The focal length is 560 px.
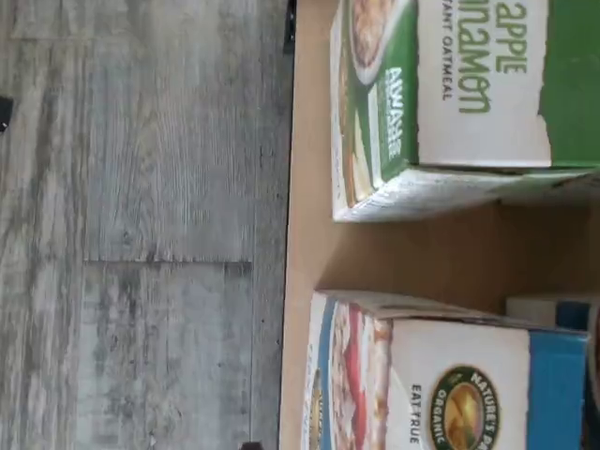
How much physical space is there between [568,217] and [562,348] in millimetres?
233

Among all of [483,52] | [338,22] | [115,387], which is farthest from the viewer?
[115,387]

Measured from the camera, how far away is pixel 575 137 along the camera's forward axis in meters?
0.175

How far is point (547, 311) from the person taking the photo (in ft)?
1.009

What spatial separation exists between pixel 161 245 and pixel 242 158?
0.309ft

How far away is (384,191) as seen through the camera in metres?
0.220

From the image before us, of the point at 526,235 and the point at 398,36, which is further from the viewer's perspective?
the point at 526,235

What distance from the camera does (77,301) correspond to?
17.44 inches

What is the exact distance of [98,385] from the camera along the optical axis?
439mm

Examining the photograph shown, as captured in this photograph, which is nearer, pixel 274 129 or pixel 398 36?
pixel 398 36

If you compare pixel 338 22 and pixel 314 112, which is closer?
pixel 338 22

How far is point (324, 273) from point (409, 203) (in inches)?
5.07

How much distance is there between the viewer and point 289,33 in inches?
17.23

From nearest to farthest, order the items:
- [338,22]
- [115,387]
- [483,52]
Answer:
1. [483,52]
2. [338,22]
3. [115,387]

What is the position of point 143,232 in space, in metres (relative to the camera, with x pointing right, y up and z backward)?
(-0.130, 0.002, -0.450)

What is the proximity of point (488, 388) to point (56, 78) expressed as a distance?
42.4cm

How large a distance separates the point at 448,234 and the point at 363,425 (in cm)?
21.1

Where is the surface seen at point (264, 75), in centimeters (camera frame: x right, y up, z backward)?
(-3.5, 13.1, -46.3)

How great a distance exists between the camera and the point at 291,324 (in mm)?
370

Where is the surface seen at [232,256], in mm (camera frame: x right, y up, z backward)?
(-61, -17, -451)

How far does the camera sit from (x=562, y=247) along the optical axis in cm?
37.5

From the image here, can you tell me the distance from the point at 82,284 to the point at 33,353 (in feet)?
0.211

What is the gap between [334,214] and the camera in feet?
1.176
